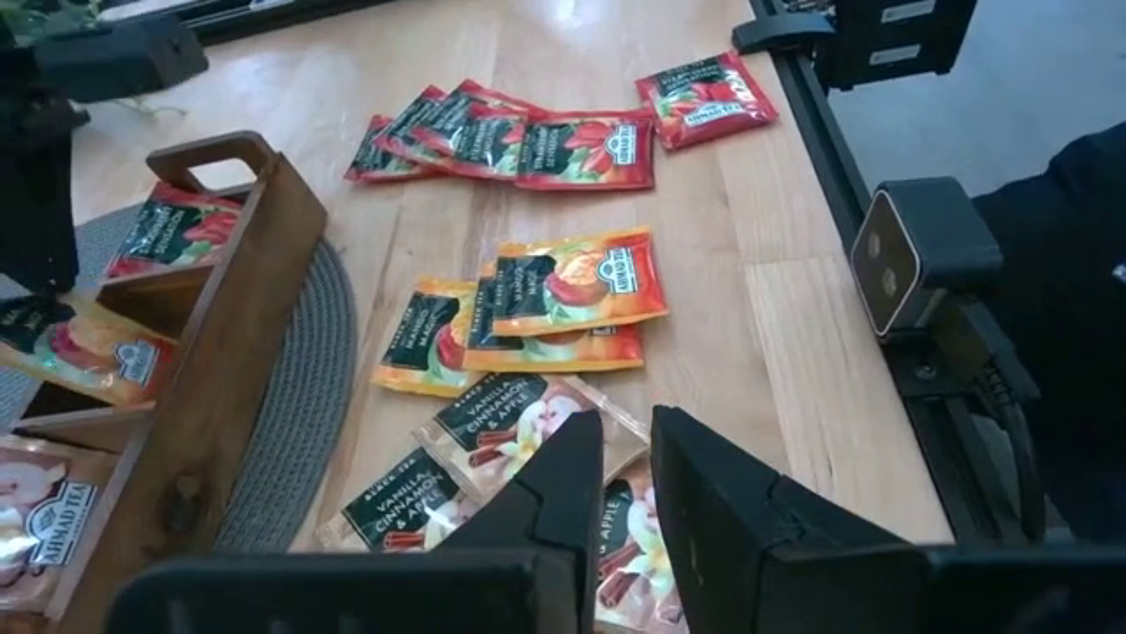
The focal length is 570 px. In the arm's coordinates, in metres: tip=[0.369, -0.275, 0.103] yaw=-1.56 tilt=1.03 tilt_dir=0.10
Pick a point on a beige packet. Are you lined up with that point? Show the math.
Beige packet: at (627, 539)
Where the gripper would land, going straight down: (644, 558)
Offset right in the picture ≈ -0.005 m
Offset up in the picture ≈ 0.007 m
Picture right, in the arm's axes = (cos(yaw), sin(yaw)) = (cos(-1.56), sin(-1.56)) = (0.011, -1.000)
Picture up, in the arm's axes = (-sin(yaw), cos(yaw)) = (1.000, 0.011)
Move = offset right * picture right + offset up * picture up = -0.005 * (0.011, -1.000) + 0.007 * (1.000, 0.011) = (0.007, 0.005) m
Goal = tip + move = (0.369, -0.275) + (0.007, 0.005) = (0.376, -0.270) m
Distance to move = sqrt(0.007^2 + 0.005^2) = 0.009 m
Lined up (within 0.02 m)? 0.009 < 0.02, so yes
